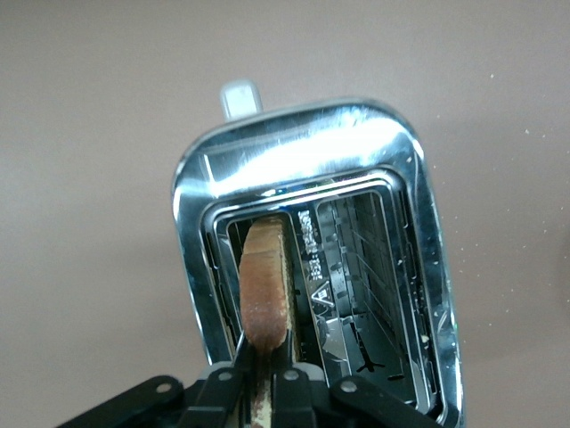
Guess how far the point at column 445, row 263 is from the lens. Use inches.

7.9 in

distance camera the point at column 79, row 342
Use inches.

15.6 in

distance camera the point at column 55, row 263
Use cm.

38.4 cm

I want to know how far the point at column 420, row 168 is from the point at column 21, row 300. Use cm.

44.2 cm

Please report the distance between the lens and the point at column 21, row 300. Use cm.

38.9 cm

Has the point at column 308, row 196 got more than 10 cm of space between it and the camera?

Yep

